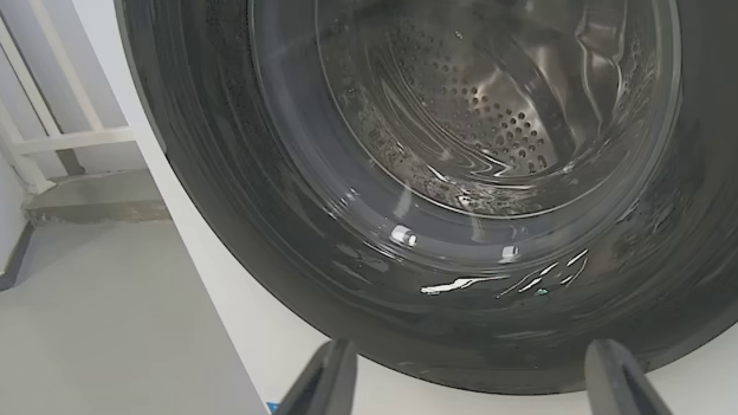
<question>If I drew a straight line from point (353, 209) to point (122, 304), how long would it be, in meters?</question>
<answer>0.902</answer>
<question>Say the depth of point (150, 28). [meters]</question>
<answer>0.420</answer>
<question>how far away is point (571, 400) from the camera in this shot
[meters]</question>
<answer>0.448</answer>
<question>Say which is nearer to the lens: point (353, 209) or point (692, 280).</question>
<answer>point (692, 280)</answer>
<question>depth from camera for point (2, 395)
[meters]</question>
<answer>1.001</answer>
<question>Can you tell how much farther the camera is from point (122, 304) than from point (422, 23), in meters?</question>
<answer>0.805</answer>
<question>Using depth, how far is point (150, 28) from point (422, 23), in meters?</question>
<answer>0.182</answer>
